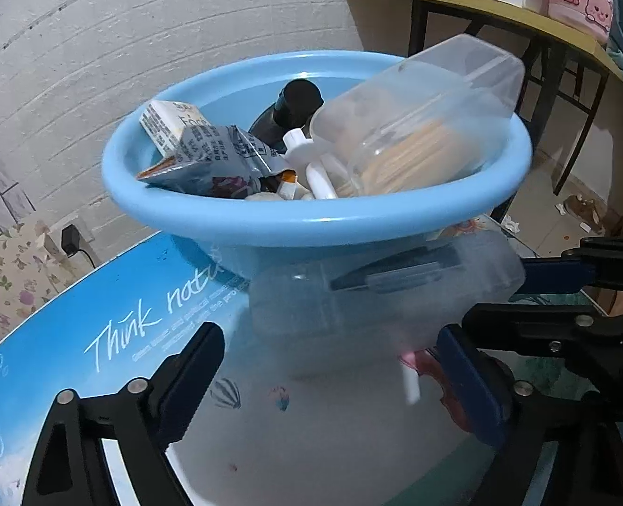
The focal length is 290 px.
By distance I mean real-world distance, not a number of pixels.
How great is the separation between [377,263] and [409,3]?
901 mm

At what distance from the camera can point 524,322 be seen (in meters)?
0.082

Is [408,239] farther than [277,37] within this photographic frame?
No

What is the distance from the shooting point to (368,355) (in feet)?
0.412

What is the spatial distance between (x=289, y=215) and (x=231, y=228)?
1.6 centimetres

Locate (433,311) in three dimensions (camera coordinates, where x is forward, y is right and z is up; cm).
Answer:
(9.9, 4.5, -2.2)

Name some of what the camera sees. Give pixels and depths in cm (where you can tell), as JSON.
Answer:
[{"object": "frosted clear plastic case", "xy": [384, 287]}, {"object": "foil snack packet", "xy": [214, 160], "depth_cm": 9.1}, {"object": "yellow side table", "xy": [494, 10]}, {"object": "blue plastic basin", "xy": [318, 217], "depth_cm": 7.3}]

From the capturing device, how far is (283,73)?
0.237 meters

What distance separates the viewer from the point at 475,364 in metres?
0.079

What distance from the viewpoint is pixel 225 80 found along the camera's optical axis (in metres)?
0.218

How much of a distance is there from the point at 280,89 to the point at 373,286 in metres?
0.222

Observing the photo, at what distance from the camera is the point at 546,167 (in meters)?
1.150

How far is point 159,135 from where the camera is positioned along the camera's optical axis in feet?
0.492

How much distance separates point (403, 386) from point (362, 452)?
1.56 inches

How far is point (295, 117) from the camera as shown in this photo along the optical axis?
15.9 cm

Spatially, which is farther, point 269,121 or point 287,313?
point 269,121

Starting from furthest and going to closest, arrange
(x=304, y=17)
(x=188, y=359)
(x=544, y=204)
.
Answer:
(x=544, y=204) > (x=304, y=17) > (x=188, y=359)

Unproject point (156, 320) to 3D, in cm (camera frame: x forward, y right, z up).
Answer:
(16.3, -10.0, -4.3)
